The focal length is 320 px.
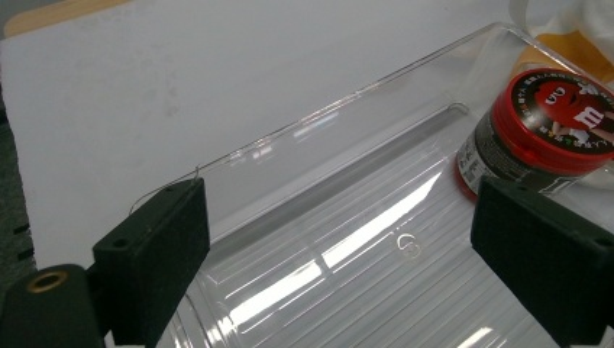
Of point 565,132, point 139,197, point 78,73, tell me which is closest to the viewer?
point 565,132

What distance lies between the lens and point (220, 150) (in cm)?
25.1

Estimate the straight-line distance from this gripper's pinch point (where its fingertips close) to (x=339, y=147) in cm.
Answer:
14.1

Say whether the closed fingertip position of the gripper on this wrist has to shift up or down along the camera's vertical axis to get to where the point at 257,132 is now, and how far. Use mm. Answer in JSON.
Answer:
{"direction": "up", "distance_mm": 42}

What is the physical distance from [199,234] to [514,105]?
6.82 inches

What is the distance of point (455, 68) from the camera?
0.966 feet

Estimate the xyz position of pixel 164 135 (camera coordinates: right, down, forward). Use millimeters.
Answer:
(-118, -32, 258)

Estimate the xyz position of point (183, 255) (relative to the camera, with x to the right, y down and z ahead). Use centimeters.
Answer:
(-3.2, 2.1, 8.2)

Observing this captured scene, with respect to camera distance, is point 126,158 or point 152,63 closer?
point 126,158

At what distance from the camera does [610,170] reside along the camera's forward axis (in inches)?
7.70

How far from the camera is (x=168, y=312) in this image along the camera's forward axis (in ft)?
0.249

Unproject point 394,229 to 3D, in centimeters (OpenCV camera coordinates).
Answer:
(6.0, 3.8, 21.4)

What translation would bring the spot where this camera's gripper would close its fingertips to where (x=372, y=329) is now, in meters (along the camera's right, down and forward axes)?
(0.029, 0.084, 0.070)

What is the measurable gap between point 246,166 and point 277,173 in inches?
0.97

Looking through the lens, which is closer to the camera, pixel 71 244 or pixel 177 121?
pixel 71 244

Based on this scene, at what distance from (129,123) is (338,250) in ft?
0.663

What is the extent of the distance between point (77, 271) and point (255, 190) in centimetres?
16.8

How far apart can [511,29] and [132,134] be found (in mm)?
292

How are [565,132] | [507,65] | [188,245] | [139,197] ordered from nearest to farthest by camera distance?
[188,245] → [565,132] → [139,197] → [507,65]

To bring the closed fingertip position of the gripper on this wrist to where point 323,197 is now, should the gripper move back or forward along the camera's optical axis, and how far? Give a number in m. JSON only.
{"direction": "forward", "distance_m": 0.114}

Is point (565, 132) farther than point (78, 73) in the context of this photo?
No

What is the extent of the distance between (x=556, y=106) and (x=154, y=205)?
19.7 centimetres

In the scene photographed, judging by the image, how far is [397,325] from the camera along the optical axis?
0.184 m

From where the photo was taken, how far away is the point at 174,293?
78 mm

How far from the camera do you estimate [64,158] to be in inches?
9.74

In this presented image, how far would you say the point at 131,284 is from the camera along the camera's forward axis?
63mm

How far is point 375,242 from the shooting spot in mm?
210
